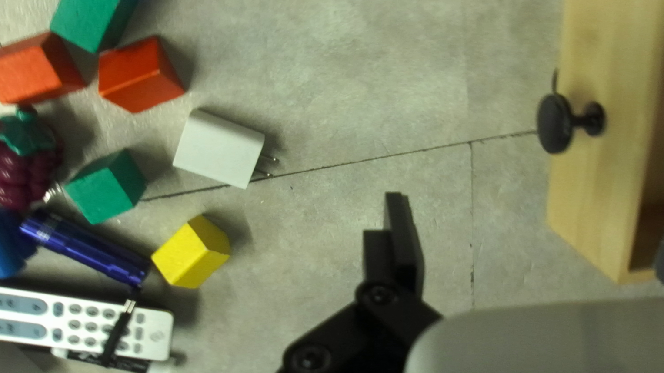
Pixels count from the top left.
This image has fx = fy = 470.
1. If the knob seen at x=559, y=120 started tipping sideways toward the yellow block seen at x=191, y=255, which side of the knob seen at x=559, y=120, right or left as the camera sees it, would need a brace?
left
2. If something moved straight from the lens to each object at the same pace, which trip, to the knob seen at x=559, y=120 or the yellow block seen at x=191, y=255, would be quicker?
the knob
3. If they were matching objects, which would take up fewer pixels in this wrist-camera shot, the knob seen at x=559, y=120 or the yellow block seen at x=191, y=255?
the yellow block
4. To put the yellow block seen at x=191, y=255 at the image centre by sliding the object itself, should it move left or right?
right
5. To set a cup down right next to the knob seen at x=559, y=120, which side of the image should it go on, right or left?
right
